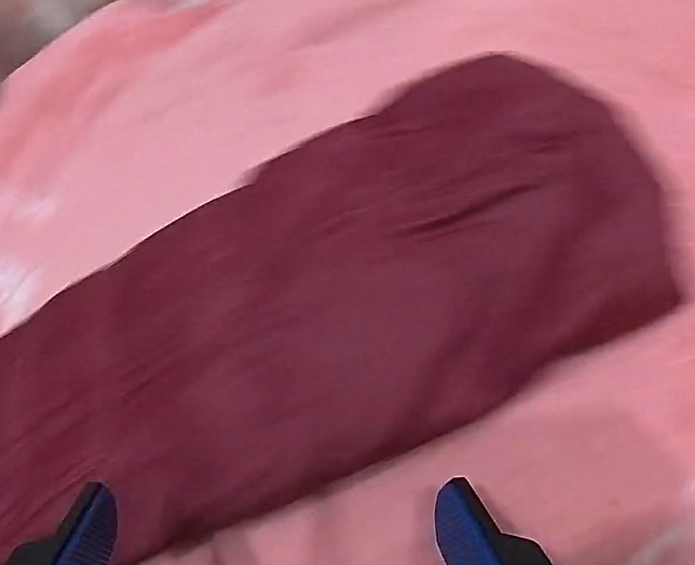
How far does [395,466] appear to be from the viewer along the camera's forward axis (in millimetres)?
116

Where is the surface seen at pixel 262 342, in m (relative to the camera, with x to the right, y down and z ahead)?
(-0.023, 0.016, 0.143)

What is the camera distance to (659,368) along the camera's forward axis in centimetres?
10.0

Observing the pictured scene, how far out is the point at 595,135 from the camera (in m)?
0.147

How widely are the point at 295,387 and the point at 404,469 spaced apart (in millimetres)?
36

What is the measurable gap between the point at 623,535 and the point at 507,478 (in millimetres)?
29

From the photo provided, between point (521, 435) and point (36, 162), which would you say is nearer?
point (521, 435)

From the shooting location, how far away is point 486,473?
10.5cm

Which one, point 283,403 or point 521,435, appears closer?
point 521,435

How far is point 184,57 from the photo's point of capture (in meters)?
0.327

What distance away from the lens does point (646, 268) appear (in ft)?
0.380

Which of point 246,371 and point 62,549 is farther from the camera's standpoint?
point 246,371

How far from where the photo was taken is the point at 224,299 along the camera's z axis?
0.516ft

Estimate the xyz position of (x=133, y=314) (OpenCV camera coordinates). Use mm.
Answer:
(-74, 10, 172)

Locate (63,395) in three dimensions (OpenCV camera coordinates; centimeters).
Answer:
(-9.9, 3.8, 16.2)

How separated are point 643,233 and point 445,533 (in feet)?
0.292

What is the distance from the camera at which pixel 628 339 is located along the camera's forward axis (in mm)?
108

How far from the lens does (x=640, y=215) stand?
125 millimetres

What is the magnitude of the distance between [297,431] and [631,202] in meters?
0.108

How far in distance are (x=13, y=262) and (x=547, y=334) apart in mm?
296

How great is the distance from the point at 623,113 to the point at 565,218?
0.055m

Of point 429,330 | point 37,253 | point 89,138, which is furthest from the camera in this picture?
point 89,138

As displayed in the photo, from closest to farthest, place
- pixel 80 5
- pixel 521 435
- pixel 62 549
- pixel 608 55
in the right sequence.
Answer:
pixel 62 549
pixel 521 435
pixel 608 55
pixel 80 5
